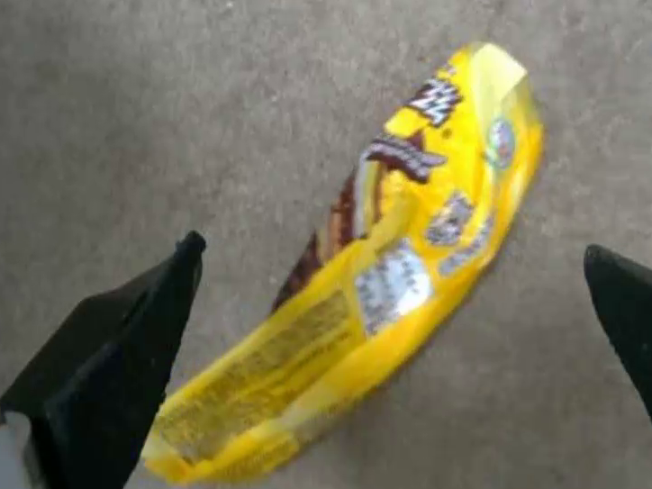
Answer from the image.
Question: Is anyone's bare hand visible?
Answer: No, none is visible.

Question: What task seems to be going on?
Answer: A gripper seems to be about to pick up a piece of litter from the ground.

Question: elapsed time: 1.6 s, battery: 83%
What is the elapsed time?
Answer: 1.6 s

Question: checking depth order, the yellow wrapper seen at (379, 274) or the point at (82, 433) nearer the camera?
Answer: The point at (82, 433)

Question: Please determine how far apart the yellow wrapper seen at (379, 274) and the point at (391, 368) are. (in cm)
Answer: 2.9 centimetres

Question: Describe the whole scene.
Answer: A crumpled yellow wrapper with brown markings and printed labels lies diagonally on a plain grayish-brown surface. Dark gripper fingers reach in from the left and right edges. The image is somewhat blurry.

